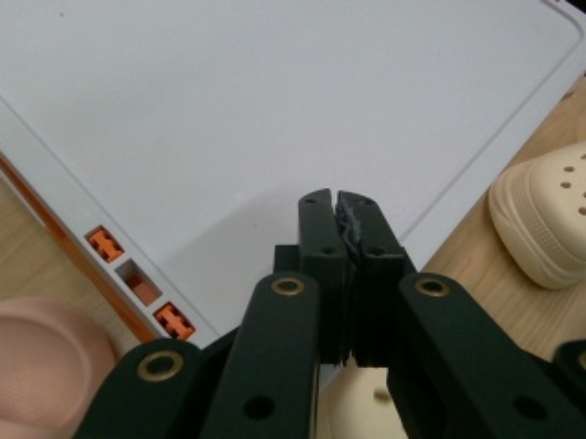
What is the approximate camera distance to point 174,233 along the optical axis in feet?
0.342

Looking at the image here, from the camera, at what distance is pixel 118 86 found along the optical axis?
0.403 ft

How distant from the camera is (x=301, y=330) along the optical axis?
6.2 cm

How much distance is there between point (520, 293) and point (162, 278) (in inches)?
12.28

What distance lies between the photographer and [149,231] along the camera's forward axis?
0.103 meters

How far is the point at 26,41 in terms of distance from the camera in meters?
0.124

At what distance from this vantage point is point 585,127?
435mm

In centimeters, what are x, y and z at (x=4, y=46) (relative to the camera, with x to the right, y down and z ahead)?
(-8.8, -5.3, 12.1)

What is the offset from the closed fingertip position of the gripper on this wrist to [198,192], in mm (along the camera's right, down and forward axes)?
(-37, -9, 0)

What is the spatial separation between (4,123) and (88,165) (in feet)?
0.083

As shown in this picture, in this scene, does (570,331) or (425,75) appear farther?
(570,331)

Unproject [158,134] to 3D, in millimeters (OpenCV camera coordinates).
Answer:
(-40, -25, 118)

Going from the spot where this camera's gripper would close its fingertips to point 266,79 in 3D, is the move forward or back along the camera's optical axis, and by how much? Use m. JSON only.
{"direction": "forward", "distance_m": 0.025}

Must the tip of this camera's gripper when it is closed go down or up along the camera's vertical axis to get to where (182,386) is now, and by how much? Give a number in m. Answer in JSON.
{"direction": "down", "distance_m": 0.021}

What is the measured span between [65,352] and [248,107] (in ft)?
0.595

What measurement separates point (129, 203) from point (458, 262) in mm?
281

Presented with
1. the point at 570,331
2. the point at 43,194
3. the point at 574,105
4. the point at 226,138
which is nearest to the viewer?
the point at 43,194

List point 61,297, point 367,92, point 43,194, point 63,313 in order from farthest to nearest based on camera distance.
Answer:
point 61,297 > point 63,313 > point 367,92 > point 43,194

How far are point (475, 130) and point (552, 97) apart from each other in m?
0.045

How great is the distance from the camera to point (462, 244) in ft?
1.081

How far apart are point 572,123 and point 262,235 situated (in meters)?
0.474

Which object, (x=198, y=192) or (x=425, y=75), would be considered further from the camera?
(x=425, y=75)

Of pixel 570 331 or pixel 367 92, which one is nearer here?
pixel 367 92

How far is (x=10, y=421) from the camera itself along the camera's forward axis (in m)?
0.215

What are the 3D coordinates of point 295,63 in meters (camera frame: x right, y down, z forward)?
(0.001, -0.057, 0.144)

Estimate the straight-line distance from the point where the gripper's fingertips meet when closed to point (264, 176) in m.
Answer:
0.023

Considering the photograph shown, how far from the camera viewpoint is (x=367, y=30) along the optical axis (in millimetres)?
160
